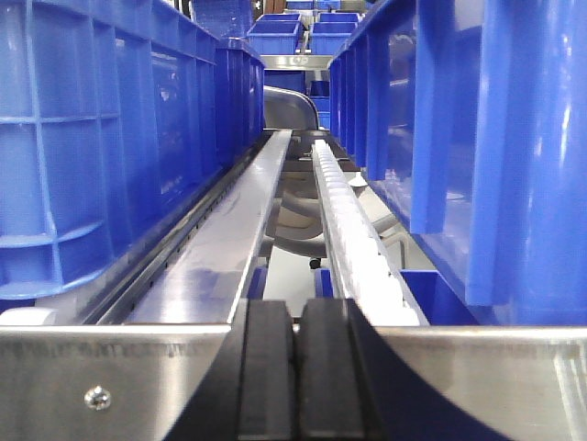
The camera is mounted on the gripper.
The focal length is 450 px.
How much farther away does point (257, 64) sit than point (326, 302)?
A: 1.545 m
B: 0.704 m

B

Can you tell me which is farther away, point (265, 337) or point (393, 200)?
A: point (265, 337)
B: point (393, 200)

B

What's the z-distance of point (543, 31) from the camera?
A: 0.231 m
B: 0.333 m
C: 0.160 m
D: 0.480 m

C

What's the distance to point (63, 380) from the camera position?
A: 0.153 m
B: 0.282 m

A

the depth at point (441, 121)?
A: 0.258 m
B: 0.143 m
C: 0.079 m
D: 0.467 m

A

